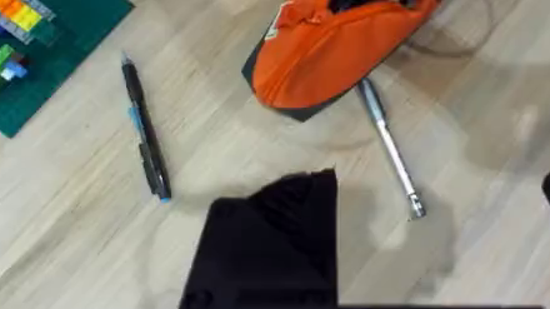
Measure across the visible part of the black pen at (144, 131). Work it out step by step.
Real span ≈ 14.3 cm
Edge pixels: (123, 53), (163, 200)
Apparent span = √((163 - 123)² + (200 - 53)²) = 152 px
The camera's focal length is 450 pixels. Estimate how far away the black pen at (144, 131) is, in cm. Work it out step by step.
Distance = focal length · real span / apparent span = 450 · 14.3 / 152 = 42.3 cm
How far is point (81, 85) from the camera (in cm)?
41.1
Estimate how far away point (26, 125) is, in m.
0.40
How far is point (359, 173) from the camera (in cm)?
42.8
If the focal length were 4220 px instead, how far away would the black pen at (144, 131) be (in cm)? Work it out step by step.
Distance = focal length · real span / apparent span = 4220 · 14.3 / 152 = 397.0 cm
